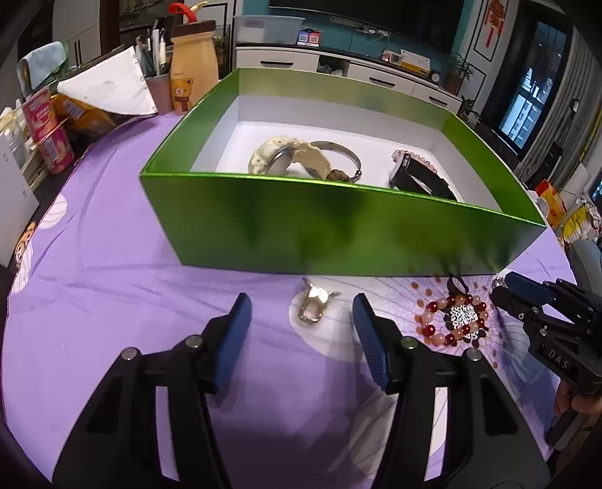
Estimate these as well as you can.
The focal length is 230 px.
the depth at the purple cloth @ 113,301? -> About 10.9 cm.
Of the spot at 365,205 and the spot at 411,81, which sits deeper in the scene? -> The spot at 411,81 sits farther back.
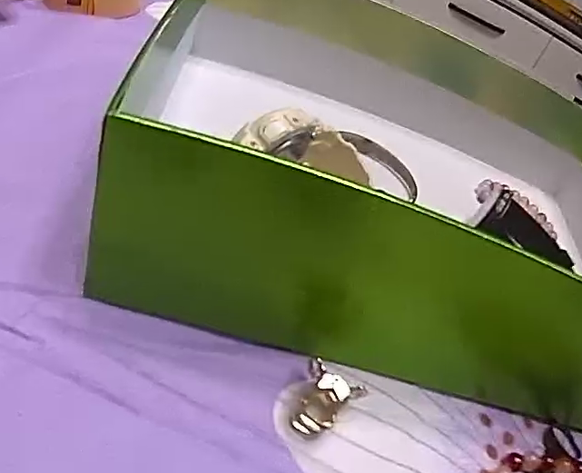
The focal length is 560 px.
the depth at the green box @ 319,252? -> About 16.0 cm.
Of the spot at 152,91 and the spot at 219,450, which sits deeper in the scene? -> The spot at 152,91 sits farther back.
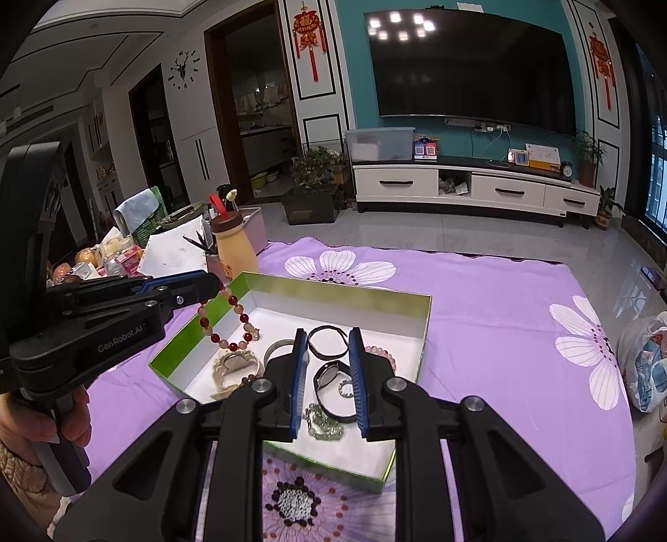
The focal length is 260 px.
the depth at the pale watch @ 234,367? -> About 29.8 cm.
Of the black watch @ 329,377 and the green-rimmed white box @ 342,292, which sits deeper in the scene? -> The green-rimmed white box sits farther back.
